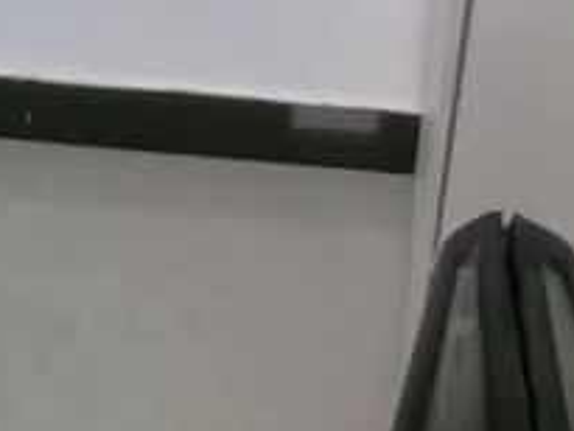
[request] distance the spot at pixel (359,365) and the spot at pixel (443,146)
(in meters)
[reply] 0.216 m
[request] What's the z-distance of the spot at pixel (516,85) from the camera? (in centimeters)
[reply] 45.6 cm
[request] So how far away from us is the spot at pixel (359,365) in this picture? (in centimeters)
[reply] 64.8 cm
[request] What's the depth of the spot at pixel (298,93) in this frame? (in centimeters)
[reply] 75.6 cm
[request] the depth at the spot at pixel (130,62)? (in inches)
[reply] 29.8 in
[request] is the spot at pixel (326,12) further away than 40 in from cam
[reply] No
